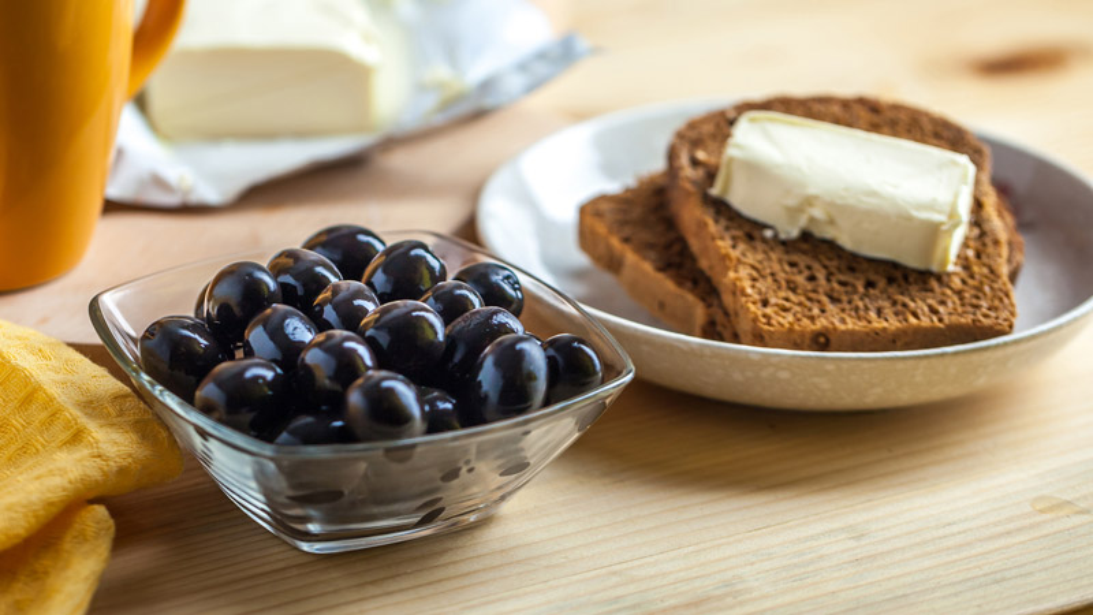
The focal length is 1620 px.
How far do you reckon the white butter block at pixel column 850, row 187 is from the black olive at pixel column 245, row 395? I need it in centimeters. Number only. 19.3
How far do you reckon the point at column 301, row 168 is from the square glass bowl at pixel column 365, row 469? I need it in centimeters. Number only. 23.2
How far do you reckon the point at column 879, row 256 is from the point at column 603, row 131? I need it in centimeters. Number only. 14.5
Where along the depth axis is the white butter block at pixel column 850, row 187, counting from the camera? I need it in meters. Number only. 0.457
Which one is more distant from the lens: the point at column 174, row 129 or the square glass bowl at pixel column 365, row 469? point at column 174, row 129
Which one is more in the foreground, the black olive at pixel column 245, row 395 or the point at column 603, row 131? black olive at pixel column 245, row 395
